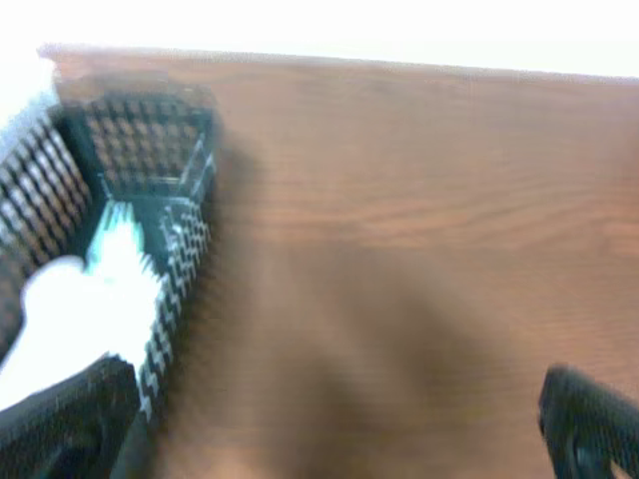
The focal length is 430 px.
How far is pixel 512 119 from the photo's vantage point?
510mm

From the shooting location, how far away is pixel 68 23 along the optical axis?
1.860 ft

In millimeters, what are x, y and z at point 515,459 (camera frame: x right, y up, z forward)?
(116, -130, 251)

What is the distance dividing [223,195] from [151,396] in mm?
196

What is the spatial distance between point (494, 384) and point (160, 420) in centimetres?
21.1

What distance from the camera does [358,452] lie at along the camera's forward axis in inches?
9.85

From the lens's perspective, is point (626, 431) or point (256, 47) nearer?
point (626, 431)

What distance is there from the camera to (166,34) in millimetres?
576

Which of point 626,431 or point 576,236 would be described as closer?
point 626,431

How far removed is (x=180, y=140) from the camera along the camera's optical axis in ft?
1.126

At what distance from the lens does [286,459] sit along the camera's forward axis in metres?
0.247

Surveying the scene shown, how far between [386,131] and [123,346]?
338mm

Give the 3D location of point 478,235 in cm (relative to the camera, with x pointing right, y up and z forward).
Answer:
(13.9, 0.3, 37.3)

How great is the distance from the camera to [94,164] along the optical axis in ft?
1.173

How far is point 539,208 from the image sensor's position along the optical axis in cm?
40.2

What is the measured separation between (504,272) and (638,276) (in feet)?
0.384

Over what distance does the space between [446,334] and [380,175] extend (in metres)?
0.178

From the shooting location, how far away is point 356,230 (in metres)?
0.372

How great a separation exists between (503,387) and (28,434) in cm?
27.9

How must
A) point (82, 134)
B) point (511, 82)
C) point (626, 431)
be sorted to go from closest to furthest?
1. point (626, 431)
2. point (82, 134)
3. point (511, 82)

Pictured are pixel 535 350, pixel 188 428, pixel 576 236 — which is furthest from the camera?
pixel 576 236

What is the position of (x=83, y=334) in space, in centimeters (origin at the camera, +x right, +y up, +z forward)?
(-15.1, -6.1, 28.2)

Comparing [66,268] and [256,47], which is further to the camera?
[256,47]
